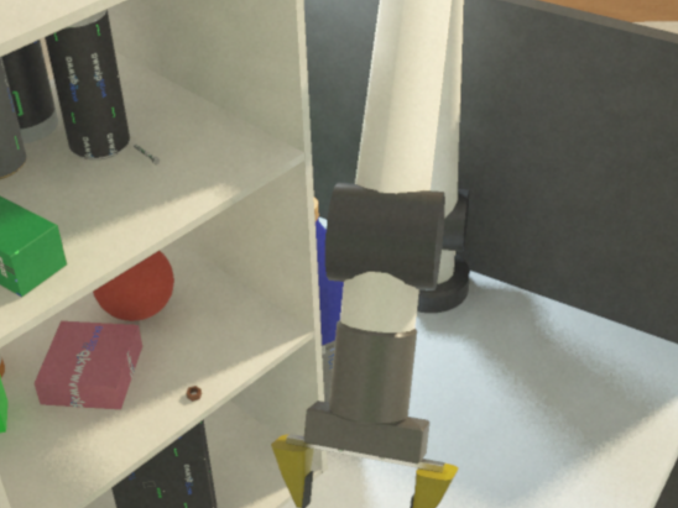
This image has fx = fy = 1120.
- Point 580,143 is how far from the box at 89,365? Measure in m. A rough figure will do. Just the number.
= 0.6
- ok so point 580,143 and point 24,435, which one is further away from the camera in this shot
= point 580,143
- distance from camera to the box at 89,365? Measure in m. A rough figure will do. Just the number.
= 1.0
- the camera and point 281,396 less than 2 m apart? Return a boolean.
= true
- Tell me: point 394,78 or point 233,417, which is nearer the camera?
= point 394,78
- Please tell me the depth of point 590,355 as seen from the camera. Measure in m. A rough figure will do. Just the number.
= 1.4
